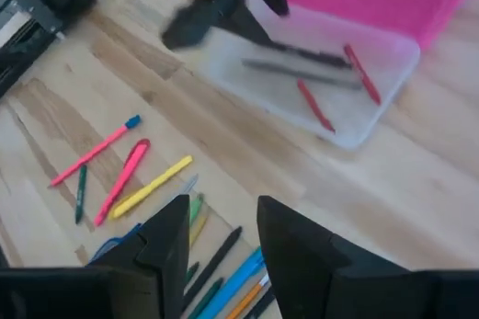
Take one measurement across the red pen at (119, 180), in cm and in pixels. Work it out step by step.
Actual size ≈ 13.5 cm
Endpoints: (94, 222), (146, 139)
Apparent size = √((146 - 94)² + (222 - 139)²) = 98 px
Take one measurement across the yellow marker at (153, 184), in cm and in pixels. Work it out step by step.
Actual size ≈ 13.0 cm
Endpoints: (113, 215), (191, 157)
Apparent size = √((191 - 113)² + (215 - 157)²) = 97 px
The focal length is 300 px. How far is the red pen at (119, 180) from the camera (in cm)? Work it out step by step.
Distance = focal length · actual size / apparent size = 300 · 13.5 / 98 = 41.3 cm
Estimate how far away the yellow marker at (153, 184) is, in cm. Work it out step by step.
Distance = focal length · actual size / apparent size = 300 · 13.0 / 97 = 40.2 cm
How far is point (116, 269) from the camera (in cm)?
3.7
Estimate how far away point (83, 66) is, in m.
0.537
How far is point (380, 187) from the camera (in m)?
0.311
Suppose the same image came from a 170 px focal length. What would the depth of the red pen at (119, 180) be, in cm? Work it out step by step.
Distance = focal length · actual size / apparent size = 170 · 13.5 / 98 = 23.4 cm
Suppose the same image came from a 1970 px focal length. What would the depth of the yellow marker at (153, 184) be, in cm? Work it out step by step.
Distance = focal length · actual size / apparent size = 1970 · 13.0 / 97 = 264.0 cm
